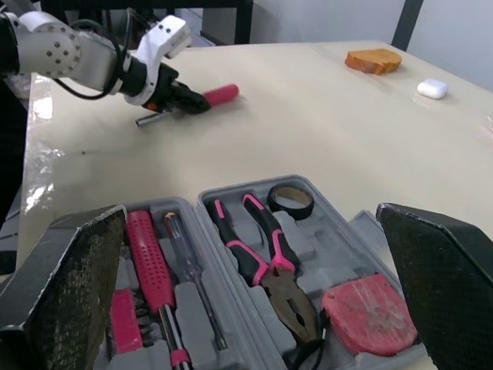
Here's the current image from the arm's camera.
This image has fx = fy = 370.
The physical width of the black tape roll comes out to 4.2cm.
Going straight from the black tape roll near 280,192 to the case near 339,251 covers 8.2cm.
